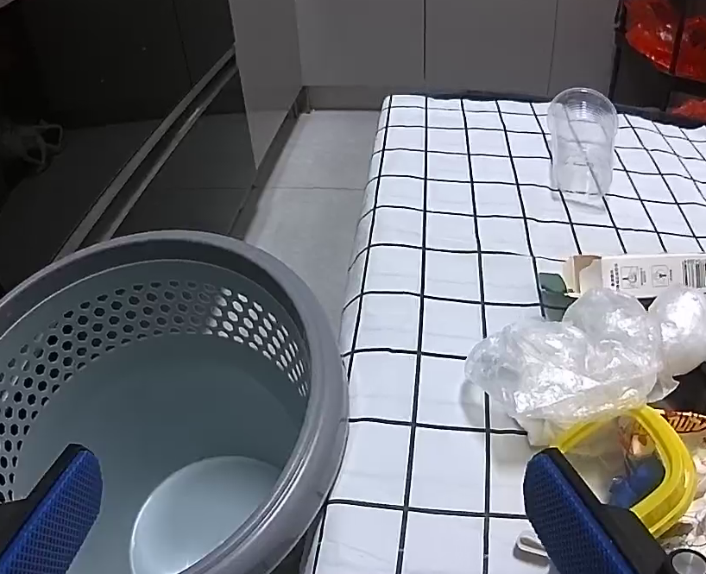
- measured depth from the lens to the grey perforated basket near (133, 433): 44 cm
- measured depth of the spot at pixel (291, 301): 30 cm
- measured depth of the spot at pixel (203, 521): 45 cm
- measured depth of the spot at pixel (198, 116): 78 cm
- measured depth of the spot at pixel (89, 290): 35 cm
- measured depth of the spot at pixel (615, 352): 23 cm
